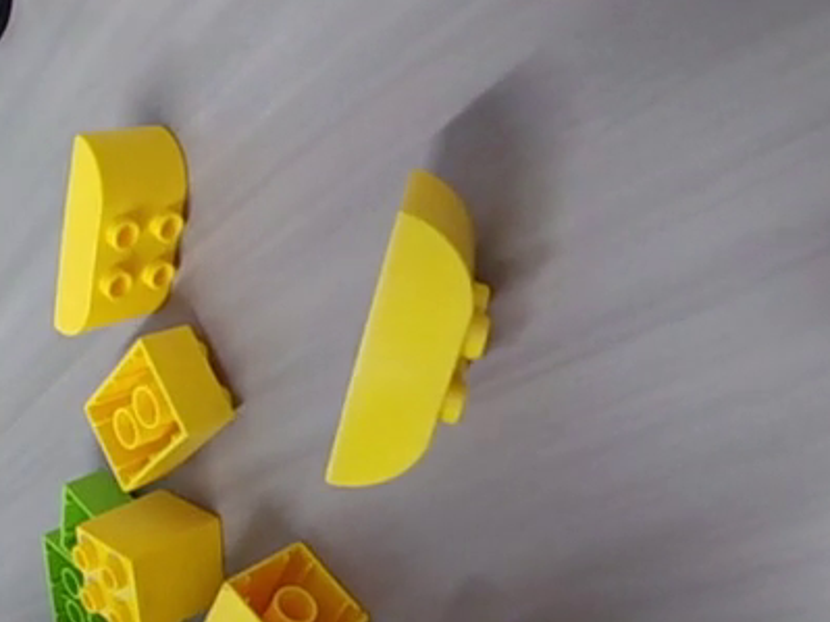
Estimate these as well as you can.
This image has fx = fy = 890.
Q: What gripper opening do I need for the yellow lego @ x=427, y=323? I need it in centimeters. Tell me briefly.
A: The yellow lego @ x=427, y=323 is approximately 2.3 cm in width.
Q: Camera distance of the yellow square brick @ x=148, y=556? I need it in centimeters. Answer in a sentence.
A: In this image, the depth of the yellow square brick @ x=148, y=556 is roughly 25.6 cm.
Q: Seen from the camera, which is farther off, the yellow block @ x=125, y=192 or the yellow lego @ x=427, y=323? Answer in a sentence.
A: Seen from the camera, of the yellow block @ x=125, y=192 and the yellow lego @ x=427, y=323 the further one is the yellow block.
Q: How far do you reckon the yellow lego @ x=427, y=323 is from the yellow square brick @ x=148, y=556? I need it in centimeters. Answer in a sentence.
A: The distance from the yellow lego @ x=427, y=323 to the yellow square brick @ x=148, y=556 is 13.8 cm.
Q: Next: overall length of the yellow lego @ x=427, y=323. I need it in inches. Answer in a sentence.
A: The longest visible dimension of the yellow lego @ x=427, y=323 is 2.4 in.
